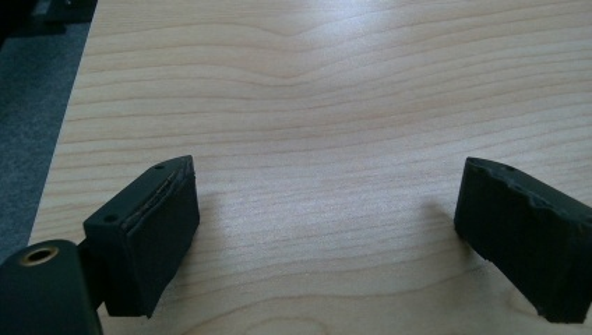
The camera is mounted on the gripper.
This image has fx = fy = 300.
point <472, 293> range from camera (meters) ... 0.090
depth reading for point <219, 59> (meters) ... 0.131
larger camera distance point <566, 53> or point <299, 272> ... point <566, 53>
